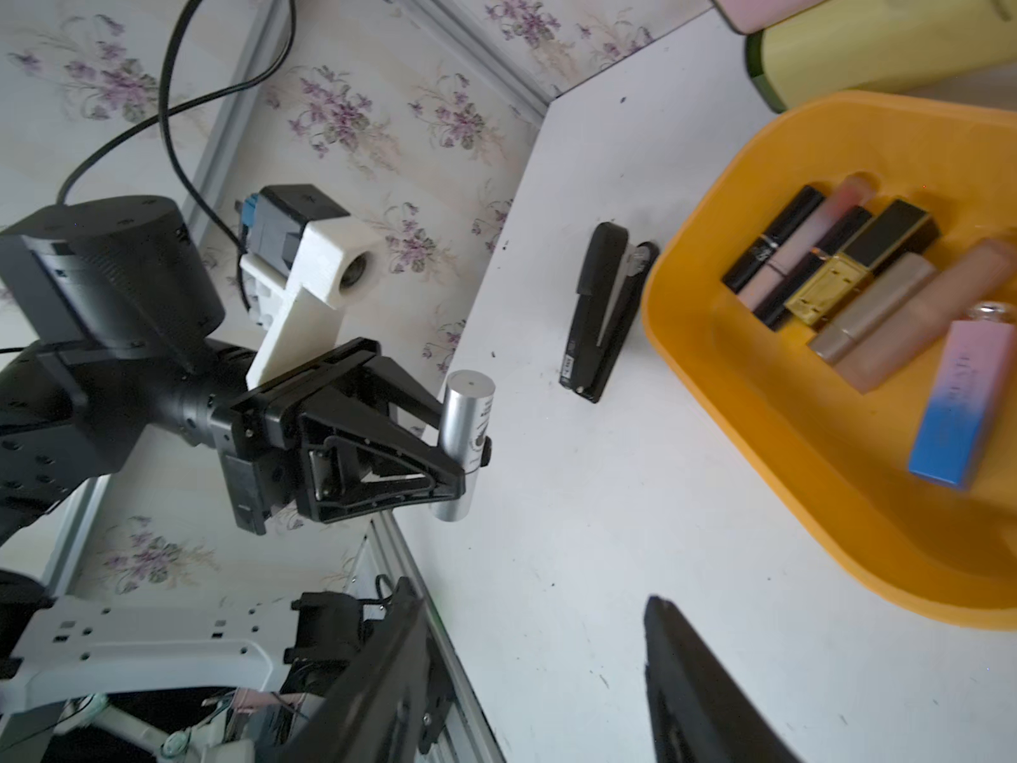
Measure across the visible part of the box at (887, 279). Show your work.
True span ≈ 21.8 cm
Opposite edges: (887, 96), (887, 599)
Span in the image = 599 − 96 = 503 px
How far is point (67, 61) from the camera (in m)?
0.49
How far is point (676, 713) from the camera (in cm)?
7.7
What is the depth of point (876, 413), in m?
0.23
